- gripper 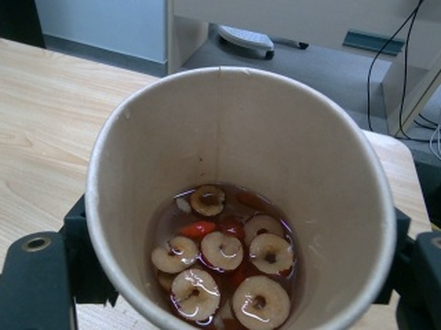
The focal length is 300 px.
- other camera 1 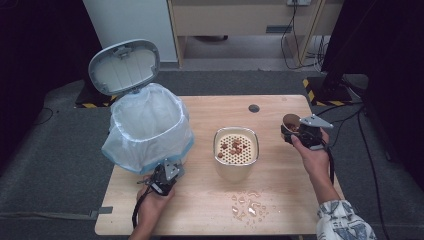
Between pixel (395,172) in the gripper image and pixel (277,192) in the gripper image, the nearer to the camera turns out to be pixel (277,192) in the gripper image.
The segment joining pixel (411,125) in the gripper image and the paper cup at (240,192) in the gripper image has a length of 1.71 m.
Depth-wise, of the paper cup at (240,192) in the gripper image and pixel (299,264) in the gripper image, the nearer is pixel (299,264) in the gripper image.
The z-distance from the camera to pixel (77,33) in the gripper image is 1.59 m.
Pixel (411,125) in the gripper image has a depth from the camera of 1.56 m.
